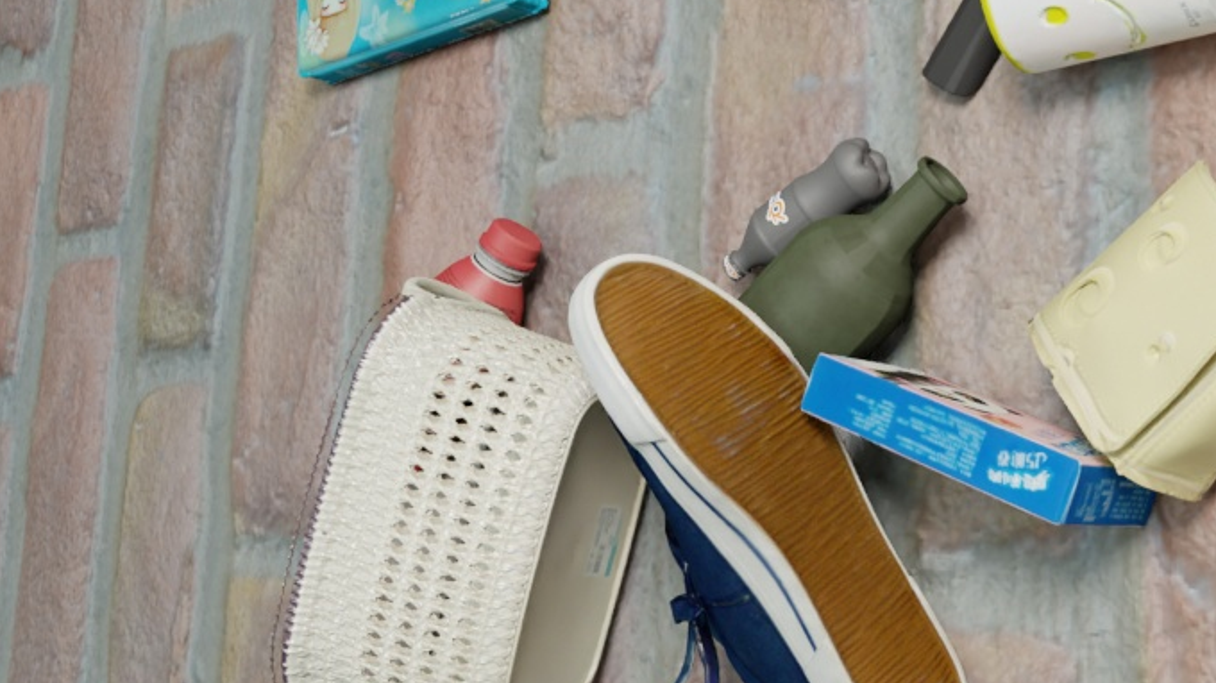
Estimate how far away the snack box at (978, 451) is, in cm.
78.4
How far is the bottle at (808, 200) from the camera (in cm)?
89.5
